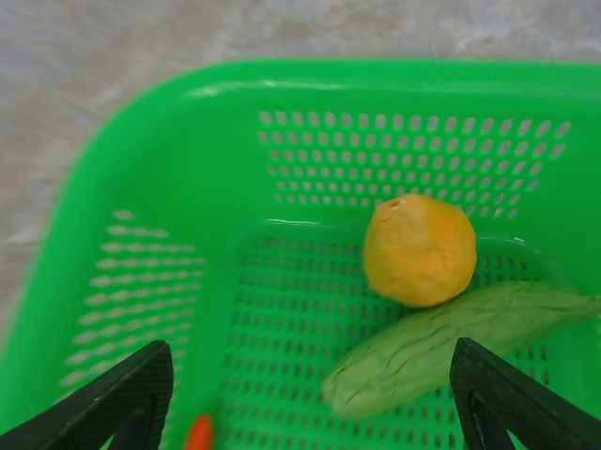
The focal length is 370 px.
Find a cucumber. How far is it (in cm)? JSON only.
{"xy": [404, 363], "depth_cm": 16.0}
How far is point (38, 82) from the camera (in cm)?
29.9
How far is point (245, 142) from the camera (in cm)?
17.4
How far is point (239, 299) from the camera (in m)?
0.213
